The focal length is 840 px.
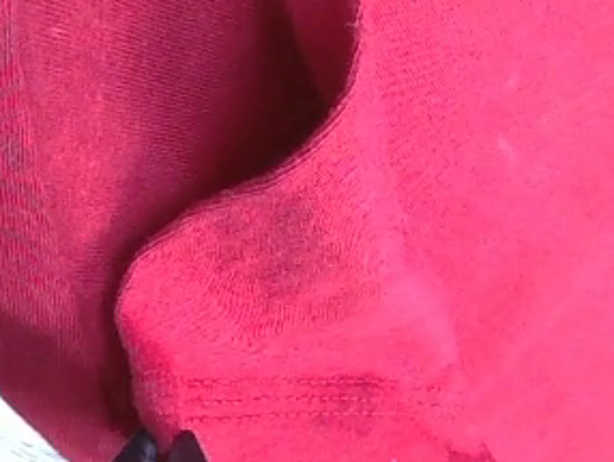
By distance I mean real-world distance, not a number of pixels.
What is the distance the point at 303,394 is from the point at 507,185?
69mm

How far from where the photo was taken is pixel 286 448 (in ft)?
0.578

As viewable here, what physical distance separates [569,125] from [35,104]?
13.0 centimetres

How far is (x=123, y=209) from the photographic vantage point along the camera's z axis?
0.143 m

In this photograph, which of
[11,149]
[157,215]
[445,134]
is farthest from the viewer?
[445,134]

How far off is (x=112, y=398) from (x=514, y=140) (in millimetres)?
106

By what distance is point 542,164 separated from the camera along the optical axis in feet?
0.680

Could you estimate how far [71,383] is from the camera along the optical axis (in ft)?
0.492

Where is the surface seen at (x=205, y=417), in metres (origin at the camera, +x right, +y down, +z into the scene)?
(-0.020, 0.037, 0.164)

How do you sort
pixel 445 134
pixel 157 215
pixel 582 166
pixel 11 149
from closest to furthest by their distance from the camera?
pixel 11 149, pixel 157 215, pixel 445 134, pixel 582 166

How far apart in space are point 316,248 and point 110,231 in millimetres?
37

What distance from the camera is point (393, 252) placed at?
164mm

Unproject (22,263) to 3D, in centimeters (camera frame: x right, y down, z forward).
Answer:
(-4.6, 0.5, 13.3)

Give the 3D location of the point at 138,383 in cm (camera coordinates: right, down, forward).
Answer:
(-3.1, 2.8, 15.2)

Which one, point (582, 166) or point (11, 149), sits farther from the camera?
point (582, 166)

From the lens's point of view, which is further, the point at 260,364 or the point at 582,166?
the point at 582,166

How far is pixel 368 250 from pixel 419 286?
0.093ft

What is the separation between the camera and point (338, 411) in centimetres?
18.5

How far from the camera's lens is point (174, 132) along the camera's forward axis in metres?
0.144

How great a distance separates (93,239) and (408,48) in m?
0.071

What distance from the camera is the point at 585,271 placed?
238mm

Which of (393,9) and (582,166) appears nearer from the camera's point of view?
(393,9)

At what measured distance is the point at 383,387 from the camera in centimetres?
19.2
